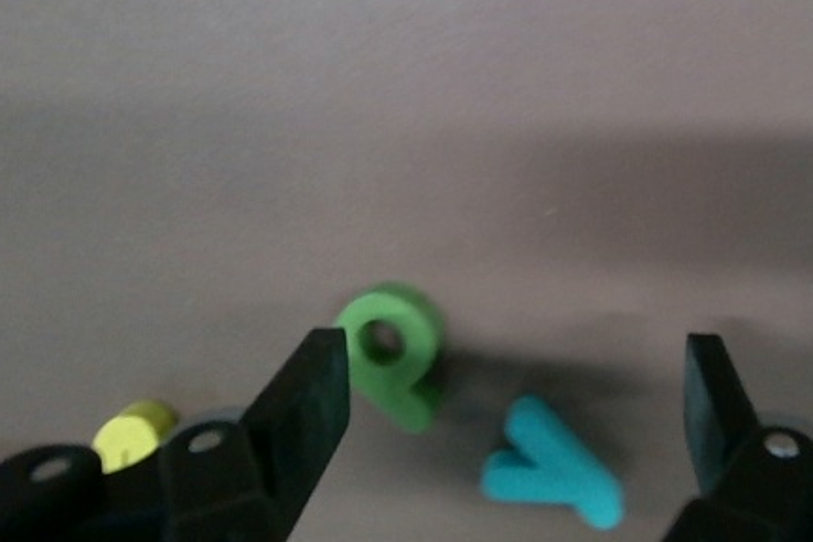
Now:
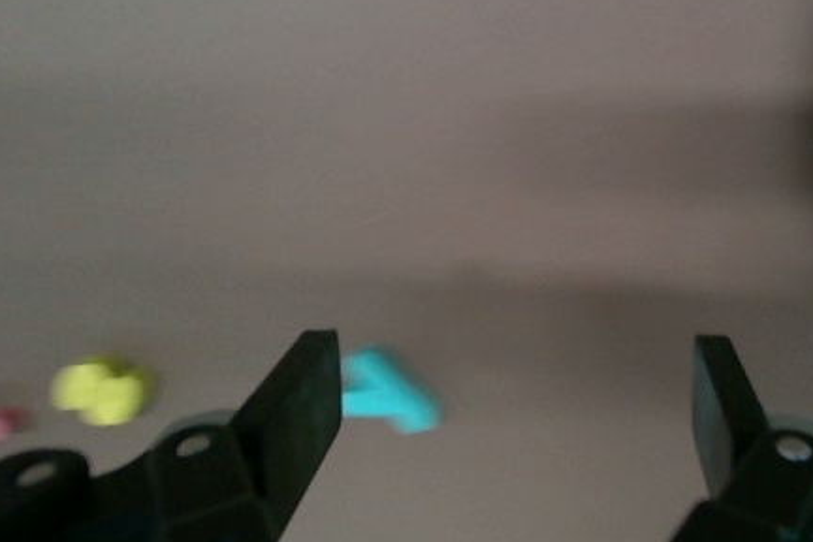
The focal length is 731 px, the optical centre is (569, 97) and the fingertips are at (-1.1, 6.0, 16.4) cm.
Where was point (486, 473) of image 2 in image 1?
out of view
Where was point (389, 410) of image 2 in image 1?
[571, 494]
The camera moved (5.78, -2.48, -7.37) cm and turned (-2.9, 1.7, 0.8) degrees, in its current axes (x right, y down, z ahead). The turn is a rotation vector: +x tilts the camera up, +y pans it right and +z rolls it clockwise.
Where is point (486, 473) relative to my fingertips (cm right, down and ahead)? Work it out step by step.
Match in image 1: out of view, so can't triangulate
Depth ≈ 25.4 cm
Right of the camera = (x − centre x) × depth / focal length = (486 − 569) × 25.4 / 731 = -2.9 cm
Down from the camera = (y − centre y) × depth / focal length = (473 − 97) × 25.4 / 731 = 13.1 cm
From the fingertips = (right, down, depth) − fingertips = (-2.9, 13.1, 25.4) − (-1.1, 6.0, 16.4) = (-1.8, 7.1, 9.0) cm
Is that point where the fingertips would close? no
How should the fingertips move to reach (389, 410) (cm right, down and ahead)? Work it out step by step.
Match in image 1: (571, 494)
Lens distortion: small
Without the rotation = (571, 494) rotated by (2.9, -1.7, -0.8) degrees = (555, 448)
Parallax in x = 555 − 389 = 166 px
Pixels from centre = 555 − 569 = -14 px
Depth = (focal length × move right − pixels from centre × move ahead) / parallax = (731 × 5.78 − (-14) × (-7.37)) / 166 = (4225.18 − 103.18) / 166 = 4122 / 166 = 24.8 cm
Right of the camera ≈ -6.2 cm
Down from the camera ≈ 10.8 cm
From the fingertips = (right, down, depth) − fingertips = (-6.2, 10.8, 24.8) − (-1.1, 6.0, 16.4) = (-5.1, 4.8, 8.4) cm
Is that point where the fingertips would close? no
